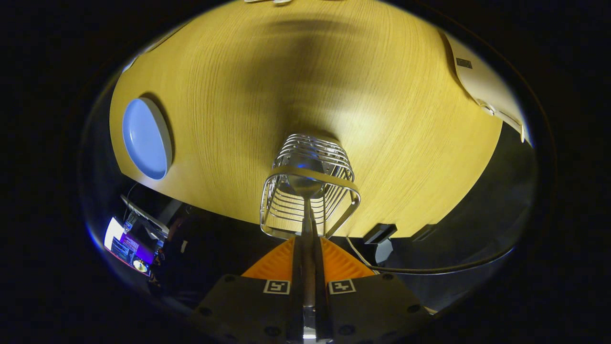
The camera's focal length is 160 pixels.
Depth comparison of the small black box seen at (379, 233) and the wooden table seen at (382, 95): the farther is the small black box.
The wooden table seen at (382, 95) lies at a distance from the spot at pixel (270, 84) of about 12.2 centimetres.
Straight-line distance, the spot at pixel (296, 86) to the small black box seen at (379, 233): 33.9 centimetres.
Straight-line distance, the spot at pixel (333, 97) to the spot at pixel (299, 86): 3.9 centimetres.
The spot at pixel (299, 86) has a depth from the camera of 13.8 centimetres.
The distance between the lens and the spot at pixel (239, 86) is 13.8 centimetres.
The image puts the spot at pixel (296, 86) at a depth of 13.8 centimetres.
The image puts the spot at pixel (333, 97) at a depth of 14.4 centimetres.
